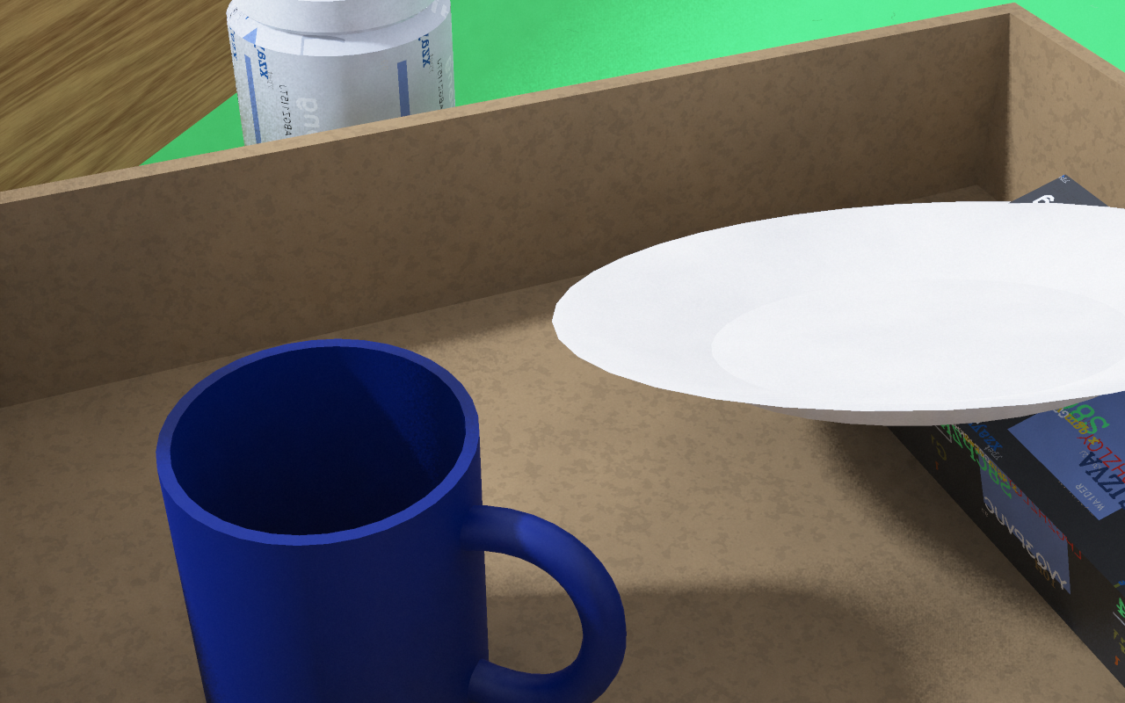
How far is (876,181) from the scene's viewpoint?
57.2cm

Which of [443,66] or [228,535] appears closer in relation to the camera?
[228,535]

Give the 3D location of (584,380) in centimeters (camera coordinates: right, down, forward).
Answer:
(0.7, 1.0, 49.3)

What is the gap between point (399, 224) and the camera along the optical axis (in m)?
0.501

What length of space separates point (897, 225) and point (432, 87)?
0.552ft

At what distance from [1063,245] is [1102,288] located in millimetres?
30

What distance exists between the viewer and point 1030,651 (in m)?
0.400

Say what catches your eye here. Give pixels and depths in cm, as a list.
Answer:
- mug [370,583]: 31.6 cm

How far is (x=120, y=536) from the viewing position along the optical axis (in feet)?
1.426

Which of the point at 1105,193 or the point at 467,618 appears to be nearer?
the point at 467,618

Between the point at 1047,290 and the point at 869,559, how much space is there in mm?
91

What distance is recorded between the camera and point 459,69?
26.77 inches

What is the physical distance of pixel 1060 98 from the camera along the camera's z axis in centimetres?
53.5

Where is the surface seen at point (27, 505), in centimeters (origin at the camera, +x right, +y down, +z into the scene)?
(-15.7, 4.5, 44.5)

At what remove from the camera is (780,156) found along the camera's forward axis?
1.795 feet

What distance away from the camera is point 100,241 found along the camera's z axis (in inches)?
18.20

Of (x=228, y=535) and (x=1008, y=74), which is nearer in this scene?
(x=228, y=535)

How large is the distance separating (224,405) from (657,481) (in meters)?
0.149
